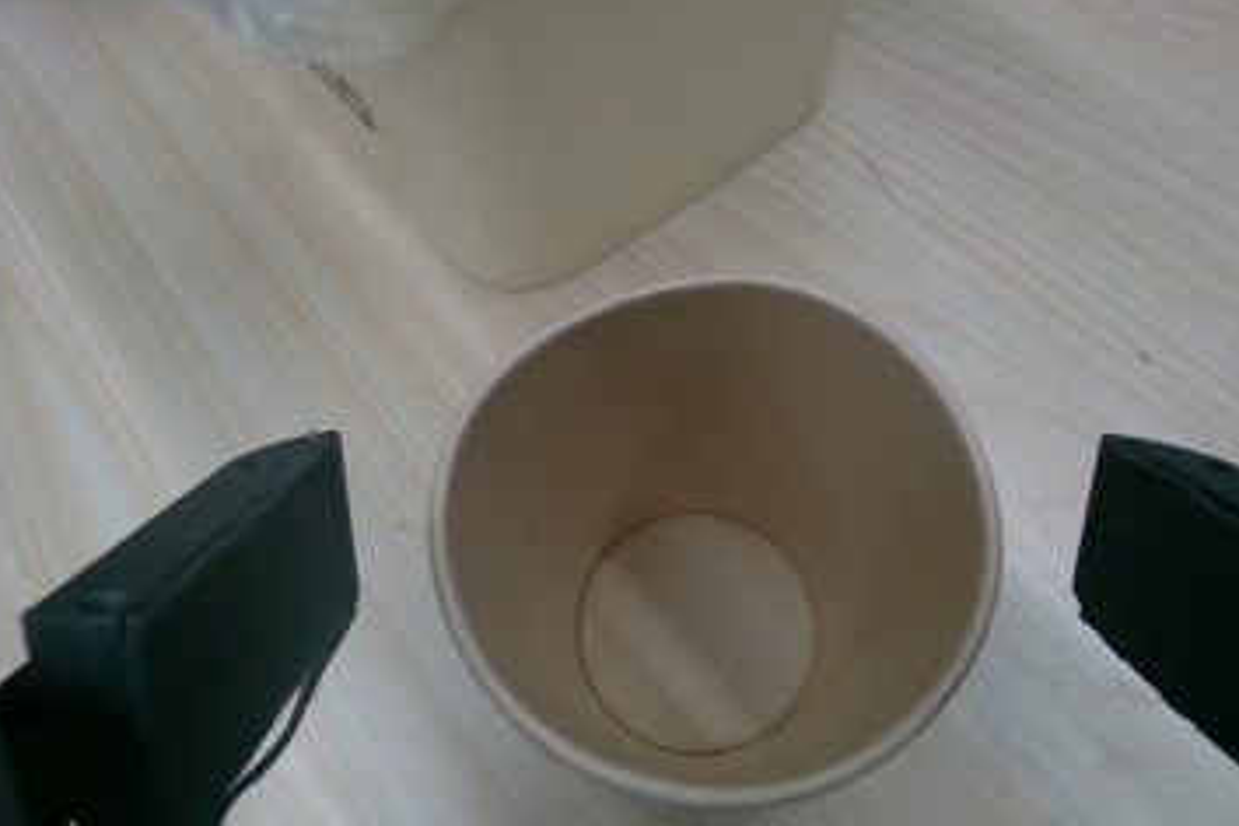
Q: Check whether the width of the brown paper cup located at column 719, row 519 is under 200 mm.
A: yes
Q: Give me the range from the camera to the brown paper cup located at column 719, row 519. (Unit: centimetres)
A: 18.1 cm
